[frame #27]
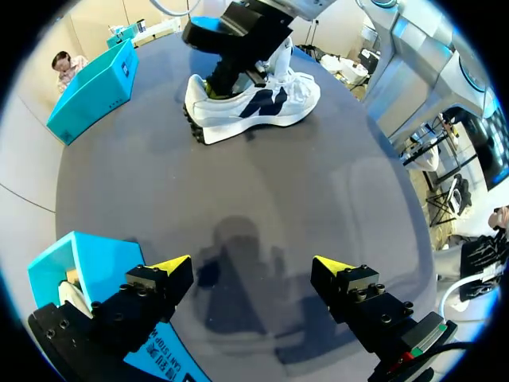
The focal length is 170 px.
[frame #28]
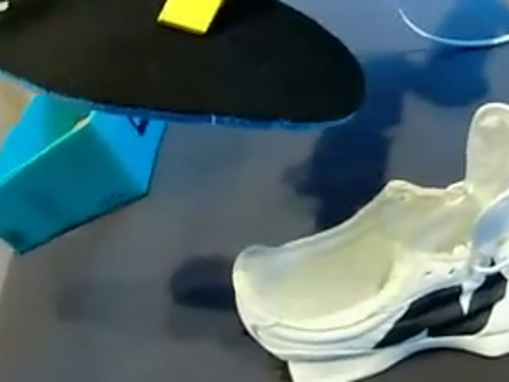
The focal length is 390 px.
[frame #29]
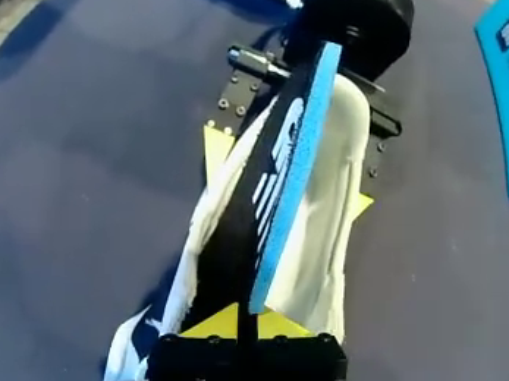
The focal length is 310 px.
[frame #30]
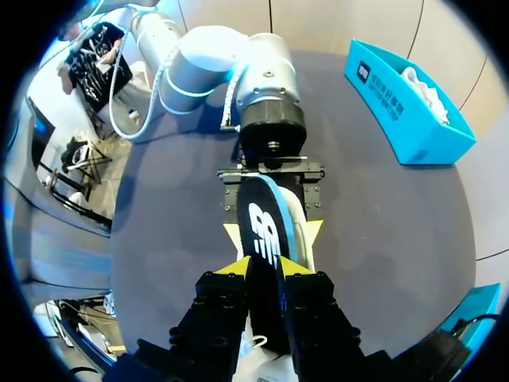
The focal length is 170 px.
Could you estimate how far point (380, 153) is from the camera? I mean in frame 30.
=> Approx. 0.280 m.
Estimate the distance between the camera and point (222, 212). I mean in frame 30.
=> Approx. 0.254 m.
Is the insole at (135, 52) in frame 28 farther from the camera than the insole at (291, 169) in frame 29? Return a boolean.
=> True
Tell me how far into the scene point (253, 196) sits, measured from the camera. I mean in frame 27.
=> Approx. 0.269 m.
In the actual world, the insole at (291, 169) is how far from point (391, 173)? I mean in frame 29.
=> Approx. 0.199 m.
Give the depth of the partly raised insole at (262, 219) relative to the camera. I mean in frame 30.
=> Approx. 0.115 m.
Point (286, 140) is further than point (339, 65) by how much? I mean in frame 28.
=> Approx. 0.327 m.
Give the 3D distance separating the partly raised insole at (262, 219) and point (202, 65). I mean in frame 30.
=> Approx. 0.222 m.
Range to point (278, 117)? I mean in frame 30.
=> Approx. 0.133 m.
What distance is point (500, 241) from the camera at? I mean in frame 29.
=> Approx. 0.261 m.
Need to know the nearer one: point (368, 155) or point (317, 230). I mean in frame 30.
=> Point (317, 230).
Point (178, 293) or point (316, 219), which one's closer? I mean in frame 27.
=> Point (178, 293).
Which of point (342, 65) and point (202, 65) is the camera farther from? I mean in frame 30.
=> Point (342, 65).
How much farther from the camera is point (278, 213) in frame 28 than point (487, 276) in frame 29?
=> 0.164 m.
